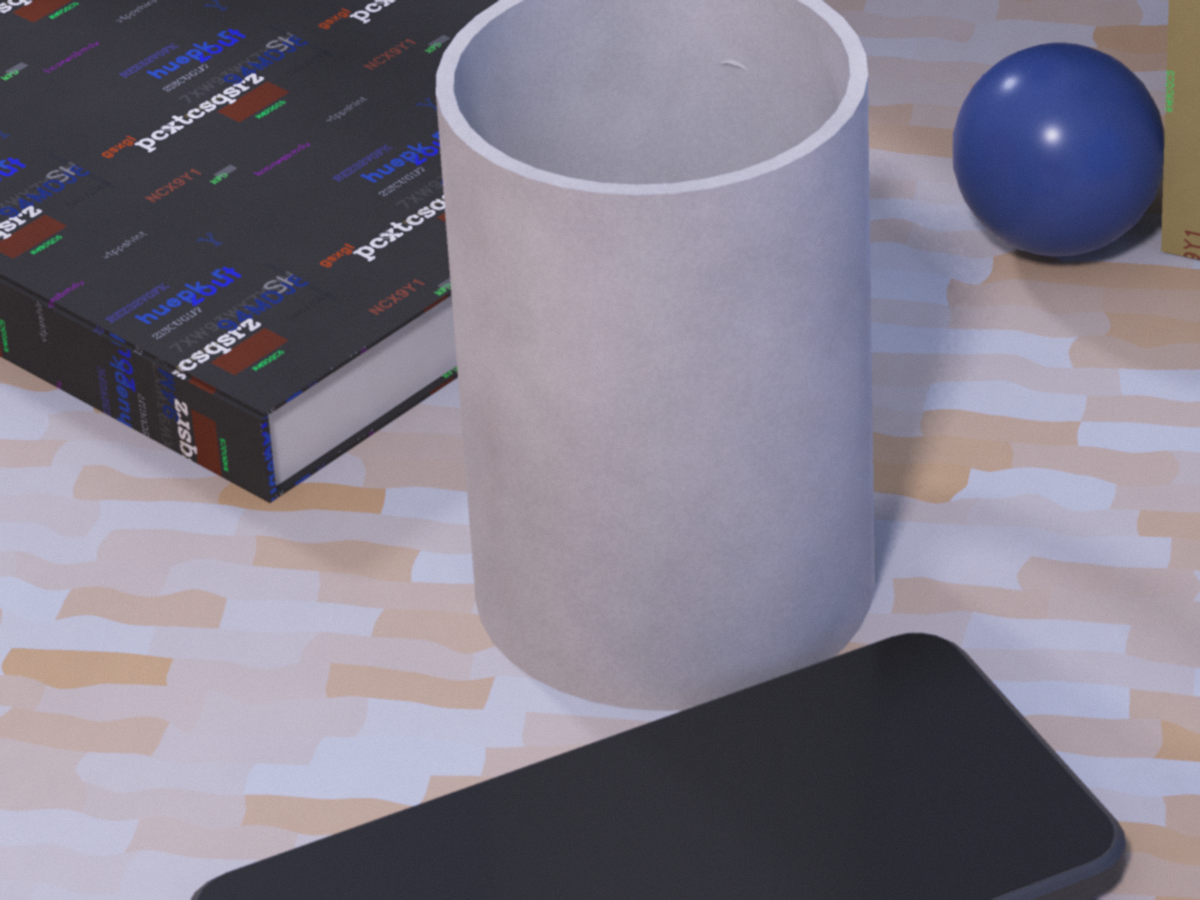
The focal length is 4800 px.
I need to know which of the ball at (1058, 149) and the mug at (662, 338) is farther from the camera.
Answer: ball
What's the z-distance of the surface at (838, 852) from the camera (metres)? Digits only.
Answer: 0.817
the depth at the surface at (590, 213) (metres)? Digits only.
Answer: 0.799
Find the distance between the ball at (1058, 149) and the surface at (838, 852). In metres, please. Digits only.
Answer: 0.185
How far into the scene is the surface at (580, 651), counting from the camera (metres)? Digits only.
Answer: 0.859
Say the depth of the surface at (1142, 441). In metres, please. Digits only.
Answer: 0.920
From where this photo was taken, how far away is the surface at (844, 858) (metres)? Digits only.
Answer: 0.816
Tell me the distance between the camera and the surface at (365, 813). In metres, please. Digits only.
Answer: 0.844
